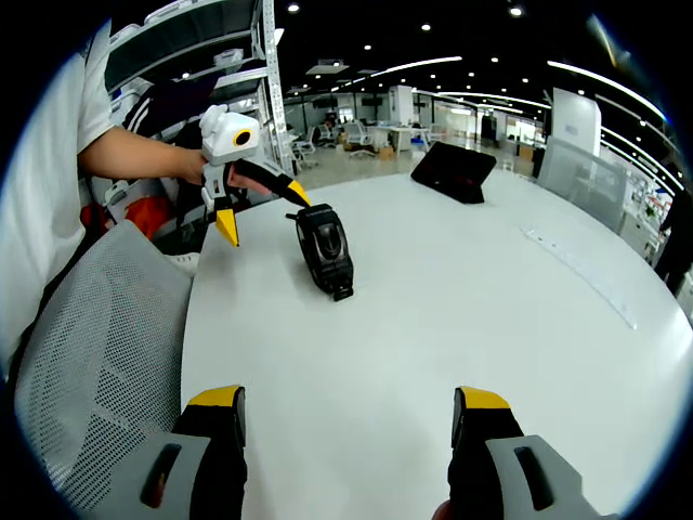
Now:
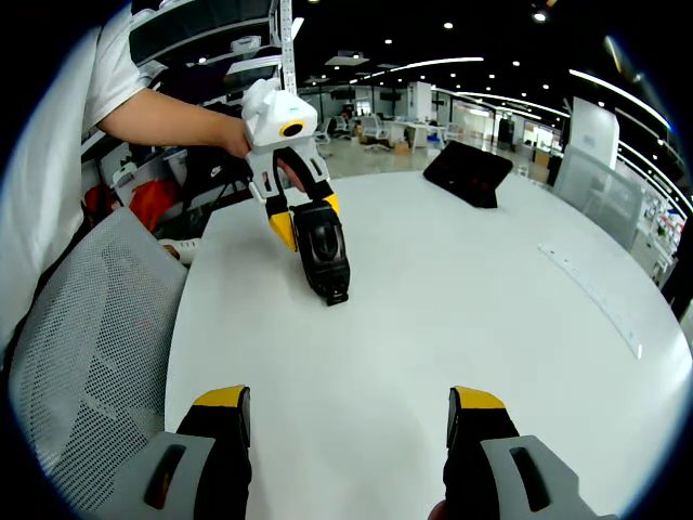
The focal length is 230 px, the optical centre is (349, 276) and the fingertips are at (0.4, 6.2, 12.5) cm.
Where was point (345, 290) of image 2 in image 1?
[350, 286]
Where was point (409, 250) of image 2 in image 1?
[404, 247]
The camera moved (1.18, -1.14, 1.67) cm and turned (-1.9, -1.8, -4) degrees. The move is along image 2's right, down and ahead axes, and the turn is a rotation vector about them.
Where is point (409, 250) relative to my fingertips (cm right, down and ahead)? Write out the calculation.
Match in image 1: (404, 247)
Lens distortion: small
With the camera's turn undone = (404, 247) rotated by (1.9, 1.8, 4) degrees = (414, 243)
Disparity in y = 243 - 250 = -7 px, too small to triangulate
Depth ~ 30.7 cm
Right of the camera ~ 8.3 cm
Down from the camera ~ -3.5 cm
From the fingertips = (right, down, depth) - fingertips = (8.3, -3.5, 30.7) - (0.4, 6.2, 12.5) = (7.9, -9.7, 18.2) cm
Between the fingers? no
